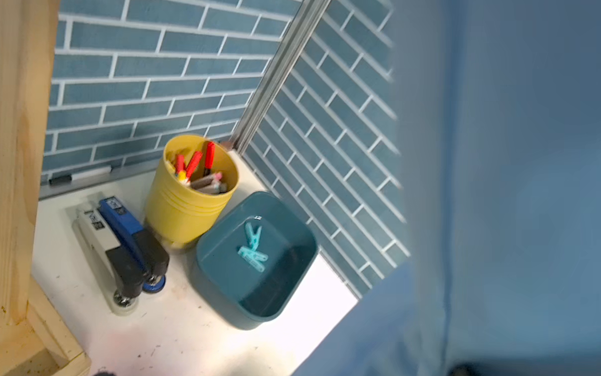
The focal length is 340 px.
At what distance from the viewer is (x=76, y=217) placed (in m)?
0.484

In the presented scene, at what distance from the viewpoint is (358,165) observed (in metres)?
0.705

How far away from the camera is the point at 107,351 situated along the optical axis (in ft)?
1.336

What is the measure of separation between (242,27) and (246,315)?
1.460 ft

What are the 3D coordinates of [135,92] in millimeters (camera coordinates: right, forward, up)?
(-261, 512, 140)

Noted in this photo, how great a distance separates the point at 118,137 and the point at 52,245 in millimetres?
193

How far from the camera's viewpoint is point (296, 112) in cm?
75.2

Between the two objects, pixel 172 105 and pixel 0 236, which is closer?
pixel 0 236

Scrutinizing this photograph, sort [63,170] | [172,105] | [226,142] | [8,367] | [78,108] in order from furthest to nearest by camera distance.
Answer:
[226,142]
[172,105]
[63,170]
[78,108]
[8,367]

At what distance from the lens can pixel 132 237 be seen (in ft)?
1.510

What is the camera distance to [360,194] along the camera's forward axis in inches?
28.30

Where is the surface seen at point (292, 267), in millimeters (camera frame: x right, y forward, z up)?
(-18, 652, -145)

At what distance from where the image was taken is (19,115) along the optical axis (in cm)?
18.4

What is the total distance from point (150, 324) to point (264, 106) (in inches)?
19.34

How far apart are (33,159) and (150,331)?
31.5cm

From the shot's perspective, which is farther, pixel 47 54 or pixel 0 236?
pixel 0 236

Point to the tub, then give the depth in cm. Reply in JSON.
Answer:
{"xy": [279, 303], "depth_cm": 53.7}

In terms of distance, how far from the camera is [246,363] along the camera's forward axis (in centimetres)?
50.0
